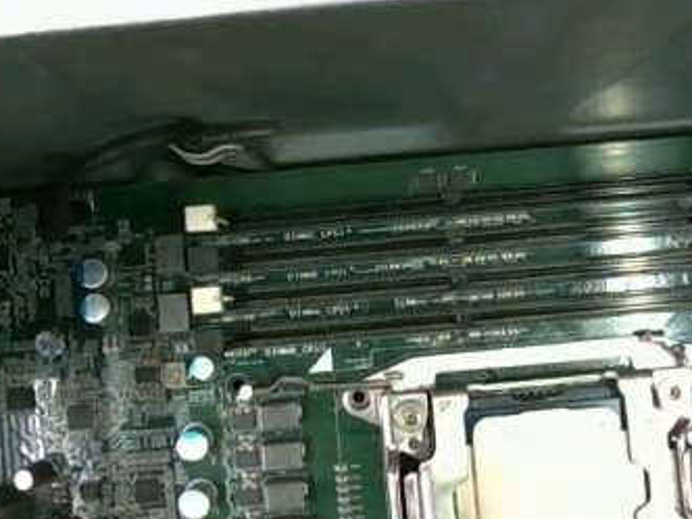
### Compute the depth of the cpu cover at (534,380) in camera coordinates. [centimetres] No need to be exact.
22 cm

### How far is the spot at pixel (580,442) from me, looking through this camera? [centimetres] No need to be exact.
21 cm

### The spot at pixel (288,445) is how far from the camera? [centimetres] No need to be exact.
21 cm

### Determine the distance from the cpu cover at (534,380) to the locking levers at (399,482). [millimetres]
45 mm

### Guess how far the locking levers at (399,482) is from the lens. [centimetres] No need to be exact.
22 cm

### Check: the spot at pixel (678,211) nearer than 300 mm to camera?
Yes

